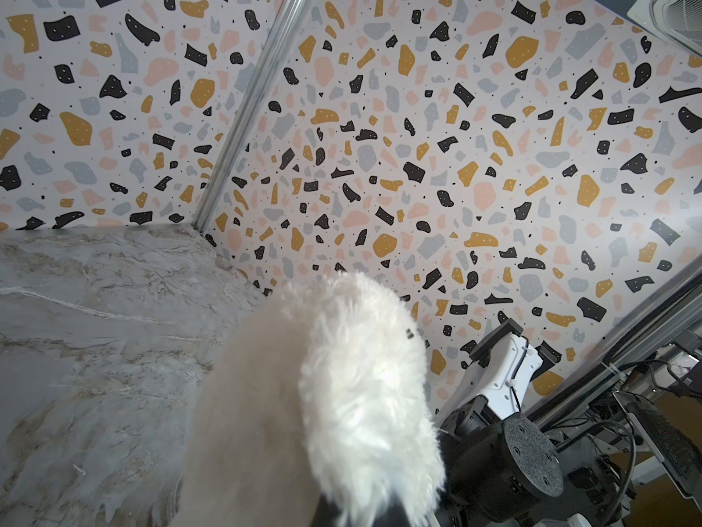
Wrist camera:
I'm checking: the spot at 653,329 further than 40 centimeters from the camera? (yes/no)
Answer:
Yes.
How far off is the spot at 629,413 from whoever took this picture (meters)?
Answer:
0.57 meters.
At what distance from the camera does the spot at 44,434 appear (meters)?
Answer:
0.35 meters.
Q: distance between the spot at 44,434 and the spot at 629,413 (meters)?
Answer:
0.95 meters.
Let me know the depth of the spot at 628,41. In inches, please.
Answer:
24 inches.
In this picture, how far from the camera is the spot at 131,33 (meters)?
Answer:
0.53 meters.
